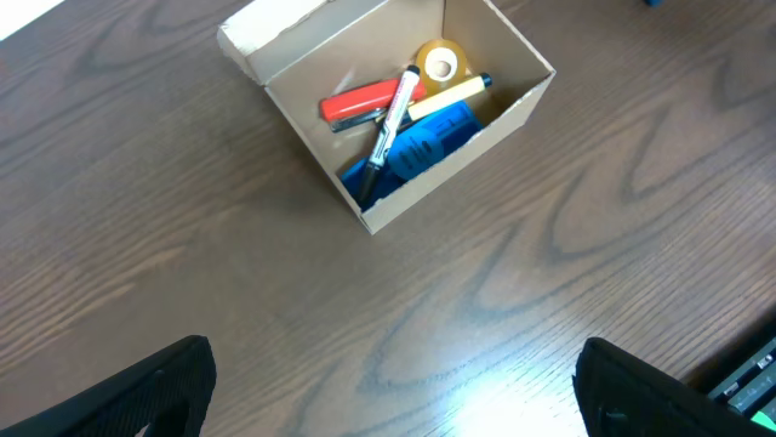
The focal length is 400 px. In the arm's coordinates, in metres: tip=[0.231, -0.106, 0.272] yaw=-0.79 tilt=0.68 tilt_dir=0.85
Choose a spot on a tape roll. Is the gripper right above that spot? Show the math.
Tape roll: pixel (440, 61)
Spot straight below the gripper: (406, 321)
Offset right in the picture ≈ 0.037 m
Offset up in the picture ≈ 0.258 m
Picture right, in the arm's axes = (cos(yaw), sin(yaw)) = (cos(-0.79), sin(-0.79)) = (0.704, -0.710)
Picture up, in the arm's axes = (-sin(yaw), cos(yaw)) = (0.710, 0.704)
Move = offset right * picture right + offset up * picture up = 0.037 * (0.704, -0.710) + 0.258 * (0.710, 0.704) = (0.209, 0.155) m
New position = tip + move = (0.231, -0.106) + (0.209, 0.155) = (0.440, 0.049) m
Distance to move = sqrt(0.209^2 + 0.155^2) = 0.260 m
Lined up (within 0.02 m)? 0.260 >= 0.02, so no
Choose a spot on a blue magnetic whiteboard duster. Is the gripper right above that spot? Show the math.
Blue magnetic whiteboard duster: pixel (445, 129)
Spot straight below the gripper: (406, 321)
Offset right in the picture ≈ 0.039 m
Offset up in the picture ≈ 0.179 m
Picture right, in the arm's axes = (cos(yaw), sin(yaw)) = (cos(-0.79), sin(-0.79)) = (0.704, -0.710)
Picture up, in the arm's axes = (-sin(yaw), cos(yaw)) = (0.710, 0.704)
Move = offset right * picture right + offset up * picture up = 0.039 * (0.704, -0.710) + 0.179 * (0.710, 0.704) = (0.155, 0.098) m
New position = tip + move = (0.231, -0.106) + (0.155, 0.098) = (0.386, -0.008) m
Distance to move = sqrt(0.155^2 + 0.098^2) = 0.183 m
Lined up (within 0.02 m)? 0.183 >= 0.02, so no
